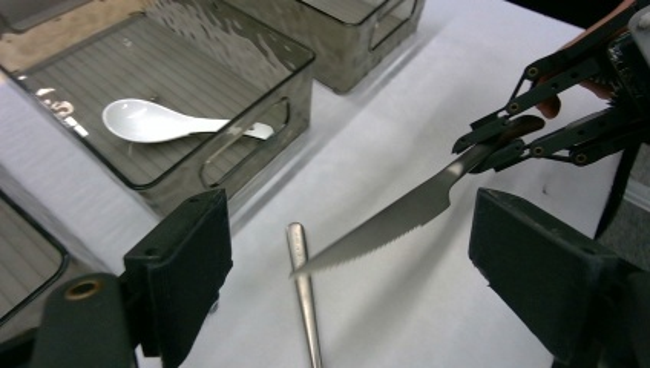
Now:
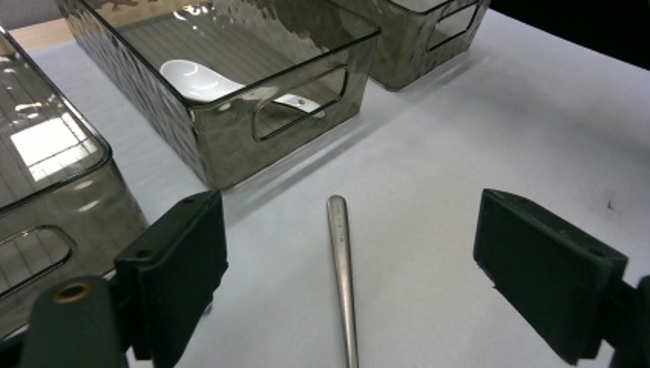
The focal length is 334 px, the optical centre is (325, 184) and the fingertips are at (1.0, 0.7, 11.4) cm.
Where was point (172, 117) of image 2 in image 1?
[125, 172]
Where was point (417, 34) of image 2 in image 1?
[357, 41]
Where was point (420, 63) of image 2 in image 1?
[365, 62]
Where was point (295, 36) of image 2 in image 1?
[236, 48]
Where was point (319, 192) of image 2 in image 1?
[278, 221]
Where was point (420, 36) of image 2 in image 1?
[360, 41]
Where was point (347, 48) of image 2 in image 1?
[285, 83]
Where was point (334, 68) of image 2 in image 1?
[275, 103]
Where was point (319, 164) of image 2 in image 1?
[276, 190]
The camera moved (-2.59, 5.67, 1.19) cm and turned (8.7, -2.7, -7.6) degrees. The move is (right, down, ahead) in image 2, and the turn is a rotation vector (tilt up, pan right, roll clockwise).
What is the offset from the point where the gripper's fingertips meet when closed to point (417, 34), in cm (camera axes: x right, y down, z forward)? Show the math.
In image 1: (357, 41)
Lens distortion: small
Corrected for the turn = (357, 41) rotated by (-8.7, 2.7, 7.6) degrees = (386, 103)
Shift in y = 103 - 34 = 69 px
Pixels from centre = 103 - 184 = -81 px
Depth = (focal length · move down - pixels from centre · move ahead) / shift = (334 · 5.67 - (-81) · 1.19) / 69 = (1893.78 - (-96.39)) / 69 = 1990.17 / 69 = 28.8 cm
Right of the camera = (x - centre x) · depth / focal length = (417 - 325) · 28.8 / 334 = 7.9 cm
Down from the camera = (y - centre y) · depth / focal length = (34 - 184) · 28.8 / 334 = -12.9 cm
Offset = (right, down, depth) - fingertips = (7.9, -12.9, 28.8) - (1.0, 0.7, 11.4) = (6.9, -13.6, 17.4) cm
If I closed now, would that point be between the fingertips? no
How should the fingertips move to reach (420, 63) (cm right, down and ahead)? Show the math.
In image 1: (365, 62)
Lens distortion: small
Corrected for the turn = (365, 62) rotated by (-8.7, 2.7, 7.6) degrees = (391, 123)
Shift in y = 123 - 63 = 60 px
Pixels from centre = 123 - 184 = -61 px
Depth = (focal length · move down - pixels from centre · move ahead) / shift = (334 · 5.67 - (-61) · 1.19) / 60 = (1893.78 - (-72.59)) / 60 = 1966.37 / 60 = 32.8 cm
Right of the camera = (x - centre x) · depth / focal length = (420 - 325) · 32.8 / 334 = 9.3 cm
Down from the camera = (y - centre y) · depth / focal length = (63 - 184) · 32.8 / 334 = -11.9 cm
Offset = (right, down, depth) - fingertips = (9.3, -11.9, 32.8) - (1.0, 0.7, 11.4) = (8.3, -12.6, 21.4) cm
If I closed now, would that point be between the fingertips? no
